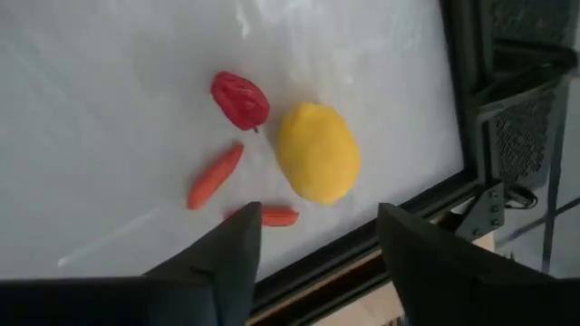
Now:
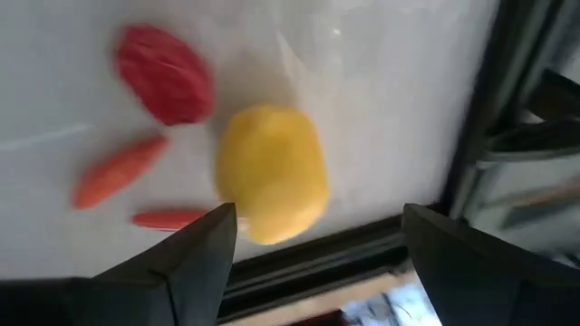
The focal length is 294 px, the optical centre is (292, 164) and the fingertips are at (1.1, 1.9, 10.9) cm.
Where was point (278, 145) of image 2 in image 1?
[317, 122]
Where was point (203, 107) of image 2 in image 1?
[265, 111]
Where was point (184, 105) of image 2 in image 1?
[254, 112]
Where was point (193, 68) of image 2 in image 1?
[256, 89]
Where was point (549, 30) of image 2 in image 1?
[480, 13]
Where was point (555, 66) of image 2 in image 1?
[501, 34]
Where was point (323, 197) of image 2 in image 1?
[356, 165]
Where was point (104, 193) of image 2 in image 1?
[208, 194]
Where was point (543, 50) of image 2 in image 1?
[483, 26]
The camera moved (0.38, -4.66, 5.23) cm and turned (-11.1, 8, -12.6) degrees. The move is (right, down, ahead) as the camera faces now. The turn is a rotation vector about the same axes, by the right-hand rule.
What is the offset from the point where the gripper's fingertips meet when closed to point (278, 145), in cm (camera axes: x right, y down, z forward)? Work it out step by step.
Same point in image 1: (317, 122)
Lens distortion: small
Corrected for the turn = (317, 122) rotated by (11.1, -8, 12.6) degrees = (292, 64)
Parallax in y = 64 - 145 = -81 px
Pixels from centre = 64 - 164 = -100 px
Depth = (focal length * move down - pixels from centre * move ahead) / parallax = (294 * (-4.66) - (-100) * 5.23) / (-81) = (-1370.04 - (-523)) / (-81) = -847.04 / (-81) = 10.5 cm
Right of the camera = (x - centre x) * depth / focal length = (278 - 292) * 10.5 / 294 = -0.5 cm
Down from the camera = (y - centre y) * depth / focal length = (145 - 164) * 10.5 / 294 = -0.7 cm
From the fingertips = (right, down, depth) - fingertips = (-0.5, -0.7, 10.5) - (1.1, 1.9, 10.9) = (-1.6, -2.6, -0.4) cm
If I closed now, would that point be between the fingertips? no
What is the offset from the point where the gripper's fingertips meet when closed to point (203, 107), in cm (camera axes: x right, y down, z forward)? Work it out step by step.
Same point in image 1: (265, 111)
Lens distortion: small
Corrected for the turn = (265, 111) rotated by (11.1, -8, 12.6) degrees = (240, 38)
Parallax in y = 38 - 107 = -69 px
Pixels from centre = 38 - 164 = -126 px
Depth = (focal length * move down - pixels from centre * move ahead) / parallax = (294 * (-4.66) - (-126) * 5.23) / (-69) = (-1370.04 - (-658.98)) / (-69) = -711.06 / (-69) = 10.3 cm
Right of the camera = (x - centre x) * depth / focal length = (203 - 292) * 10.3 / 294 = -3.1 cm
Down from the camera = (y - centre y) * depth / focal length = (107 - 164) * 10.3 / 294 = -2.0 cm
From the fingertips = (right, down, depth) - fingertips = (-3.1, -2.0, 10.3) - (1.1, 1.9, 10.9) = (-4.2, -3.9, -0.6) cm
If I closed now, would that point be between the fingertips? no
